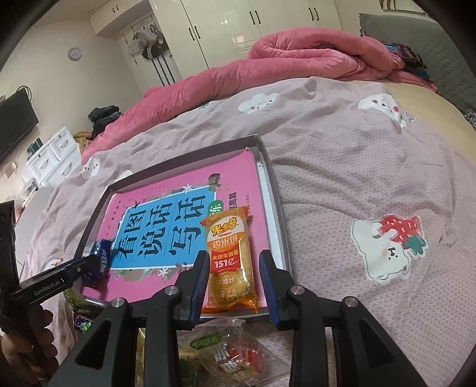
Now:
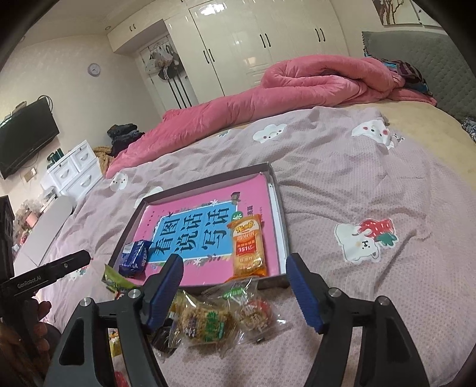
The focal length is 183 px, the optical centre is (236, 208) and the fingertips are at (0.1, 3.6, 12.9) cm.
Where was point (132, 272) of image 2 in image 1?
[95, 280]
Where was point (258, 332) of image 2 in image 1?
[247, 385]
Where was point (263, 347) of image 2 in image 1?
out of view
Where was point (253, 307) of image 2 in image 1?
[236, 363]
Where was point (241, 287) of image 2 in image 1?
[219, 334]
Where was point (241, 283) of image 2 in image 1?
[219, 328]
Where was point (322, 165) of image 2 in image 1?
[329, 140]
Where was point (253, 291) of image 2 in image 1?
[237, 341]
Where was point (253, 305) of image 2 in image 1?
[235, 360]
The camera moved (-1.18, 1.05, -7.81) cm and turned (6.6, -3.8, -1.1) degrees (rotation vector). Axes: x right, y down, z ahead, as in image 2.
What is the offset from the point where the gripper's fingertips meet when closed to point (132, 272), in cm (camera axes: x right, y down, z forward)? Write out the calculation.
Same point in image 1: (95, 280)
Lens distortion: too large to triangulate
Depth by eye ≈ 25.7 cm
Right of the camera ≈ -17.3 cm
Down from the camera ≈ 10.8 cm
Offset = (right, down, depth) - fingertips = (-17.3, 10.8, 25.7) - (0.1, 3.6, 12.9) = (-17.4, 7.2, 12.8) cm
If I closed now, would that point be between the fingertips? no
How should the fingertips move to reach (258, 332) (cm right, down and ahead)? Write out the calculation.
Same point in image 1: (247, 385)
Lens distortion: too large to triangulate
Depth by eye ≈ 14.3 cm
Right of the camera ≈ 2.2 cm
Down from the camera ≈ 11.7 cm
Offset = (right, down, depth) - fingertips = (2.2, 11.7, 14.3) - (0.1, 3.6, 12.9) = (2.1, 8.1, 1.4) cm
If I closed now, would that point be between the fingertips? no
